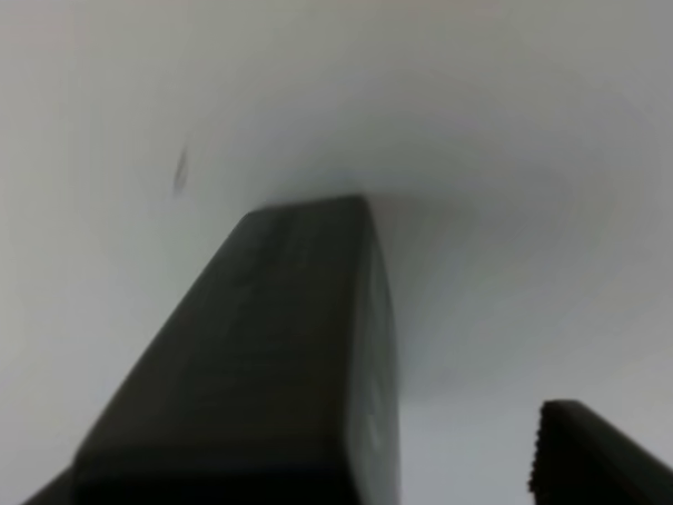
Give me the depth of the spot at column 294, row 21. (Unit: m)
0.155 meters

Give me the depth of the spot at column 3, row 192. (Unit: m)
0.178 meters

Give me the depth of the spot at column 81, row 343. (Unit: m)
0.193 meters

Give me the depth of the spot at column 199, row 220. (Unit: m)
0.175 meters

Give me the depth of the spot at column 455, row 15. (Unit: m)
0.151 meters

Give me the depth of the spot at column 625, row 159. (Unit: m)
0.158 meters

